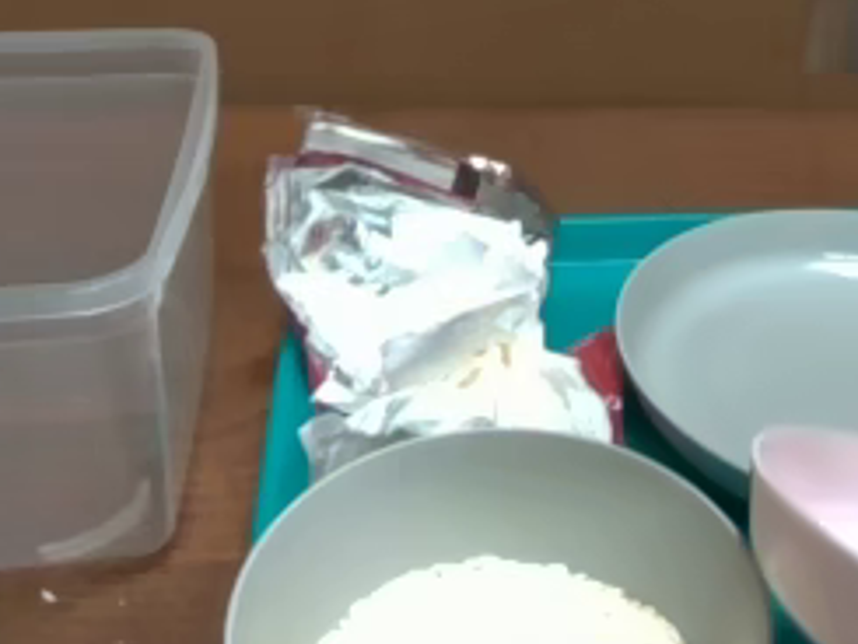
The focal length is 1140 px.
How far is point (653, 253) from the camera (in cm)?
43.3
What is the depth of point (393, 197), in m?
0.39
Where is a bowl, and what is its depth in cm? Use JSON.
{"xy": [513, 495], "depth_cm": 30.3}
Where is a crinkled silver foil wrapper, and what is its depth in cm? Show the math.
Pixel: (411, 232)
Endpoints: (294, 312), (544, 260)
Span in pixels = sqrt((544 - 294)**2 + (312 - 260)**2) = 255 px
True span ~ 8.5 cm
Depth = focal length * true span / span in pixels = 1140 * 8.5 / 255 = 38.0 cm
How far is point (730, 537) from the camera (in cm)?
26.9
